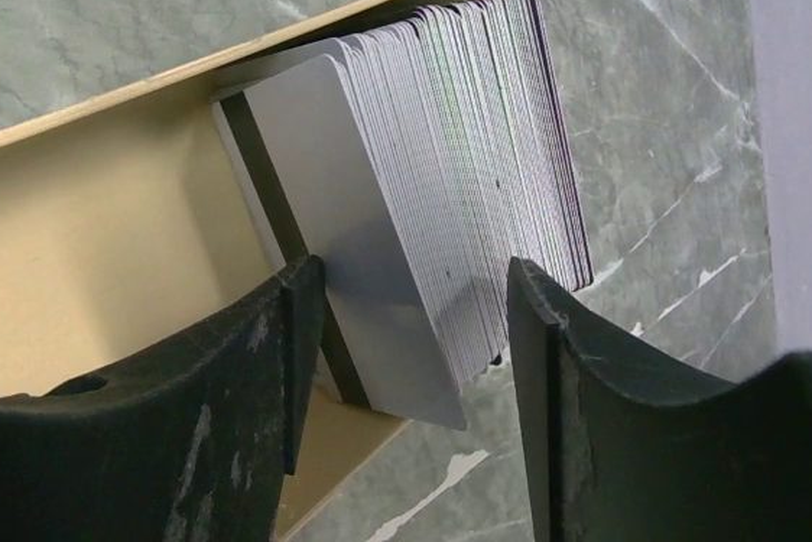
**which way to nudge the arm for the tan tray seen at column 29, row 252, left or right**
left

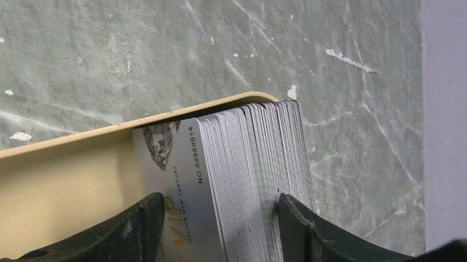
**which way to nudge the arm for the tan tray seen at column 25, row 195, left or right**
left

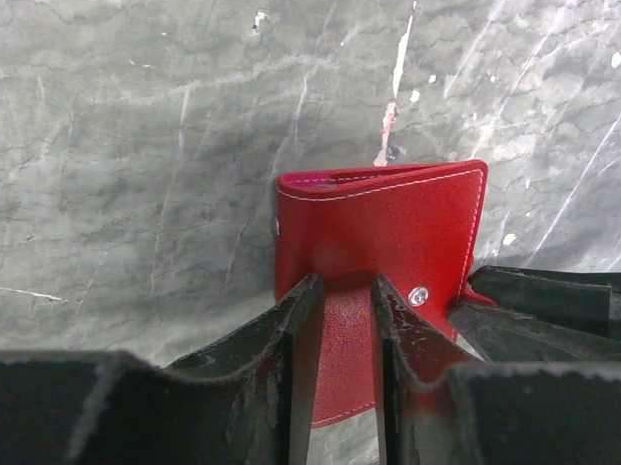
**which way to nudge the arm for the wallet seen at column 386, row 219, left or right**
right

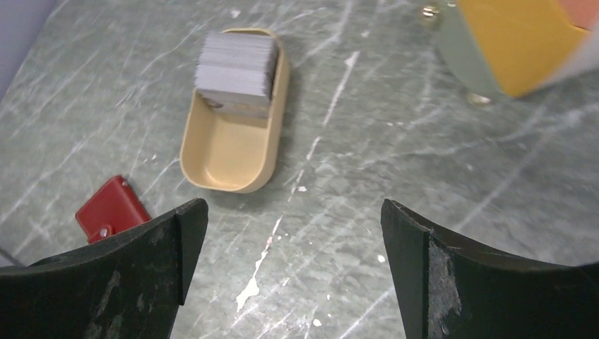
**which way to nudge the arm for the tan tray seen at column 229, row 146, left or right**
left

